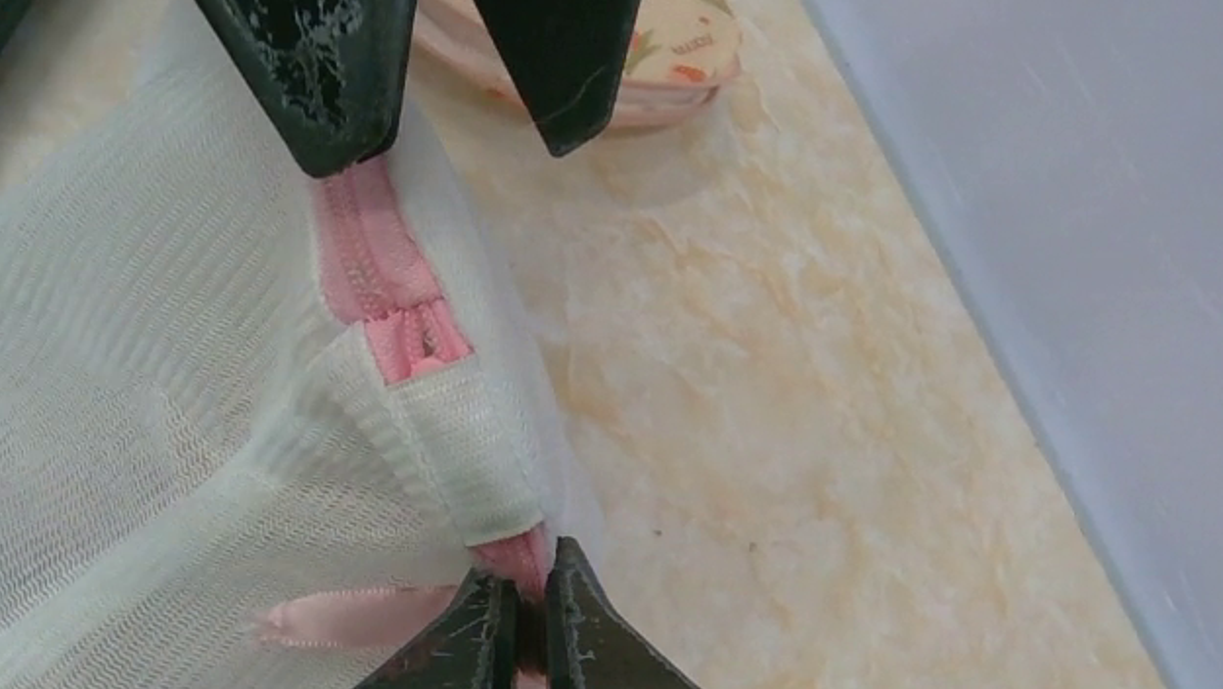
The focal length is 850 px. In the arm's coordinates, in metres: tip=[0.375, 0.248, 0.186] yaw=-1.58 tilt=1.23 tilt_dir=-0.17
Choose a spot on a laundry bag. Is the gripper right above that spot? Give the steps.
Laundry bag: pixel (182, 433)
Going straight down, the gripper lands at: (344, 641)
Gap right in the image ≈ -0.060 m
Gap up in the image ≈ 0.015 m
Image right, in the arm's axes = (cos(yaw), sin(yaw)) = (cos(-1.58), sin(-1.58)) = (-0.009, -1.000)
Image up, in the arm's axes = (-sin(yaw), cos(yaw)) = (1.000, -0.009)
Move = gap right · image right + gap up · image up = -0.060 · (-0.009, -1.000) + 0.015 · (1.000, -0.009) = (0.016, 0.060) m
Target = tip + move = (0.375, 0.248) + (0.016, 0.060) = (0.391, 0.308) m
Distance to move = √(0.016² + 0.060²) = 0.062 m
Lined up (within 0.02 m)? 0.062 ≥ 0.02, so no
